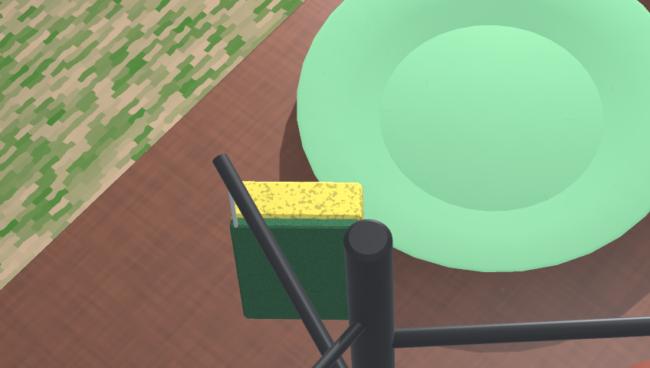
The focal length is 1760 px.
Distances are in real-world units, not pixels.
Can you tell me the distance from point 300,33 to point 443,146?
137 millimetres

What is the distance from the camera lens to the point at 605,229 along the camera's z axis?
1.11m

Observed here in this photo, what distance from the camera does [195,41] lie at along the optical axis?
2.22 meters

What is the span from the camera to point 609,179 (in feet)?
3.73

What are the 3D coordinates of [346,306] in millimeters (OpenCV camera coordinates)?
(13, 70, 1010)

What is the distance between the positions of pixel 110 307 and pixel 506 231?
0.838ft

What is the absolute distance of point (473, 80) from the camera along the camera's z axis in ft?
3.90

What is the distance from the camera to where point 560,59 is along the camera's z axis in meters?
1.20

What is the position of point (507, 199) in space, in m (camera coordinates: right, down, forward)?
(0.118, 0.010, 1.140)

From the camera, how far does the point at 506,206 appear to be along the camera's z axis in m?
1.14

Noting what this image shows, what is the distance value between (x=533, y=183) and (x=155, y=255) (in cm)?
24.9

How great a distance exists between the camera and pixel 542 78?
1.19m

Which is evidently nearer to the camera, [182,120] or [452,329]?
[452,329]

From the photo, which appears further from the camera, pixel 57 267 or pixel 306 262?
pixel 57 267

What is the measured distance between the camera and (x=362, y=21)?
1.20 metres

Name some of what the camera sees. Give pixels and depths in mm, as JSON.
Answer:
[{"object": "plate", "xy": [485, 124], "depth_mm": 1170}]

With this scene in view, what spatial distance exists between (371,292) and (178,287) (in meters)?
0.45
